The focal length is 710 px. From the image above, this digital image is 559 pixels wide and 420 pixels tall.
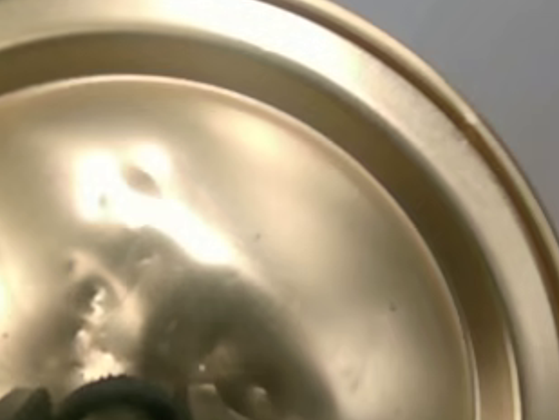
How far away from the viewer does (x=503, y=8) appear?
0.417 m

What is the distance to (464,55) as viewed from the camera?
0.418 metres

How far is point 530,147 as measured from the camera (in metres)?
0.510

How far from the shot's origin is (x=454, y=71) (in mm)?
422

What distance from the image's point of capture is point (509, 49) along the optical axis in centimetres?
44.0
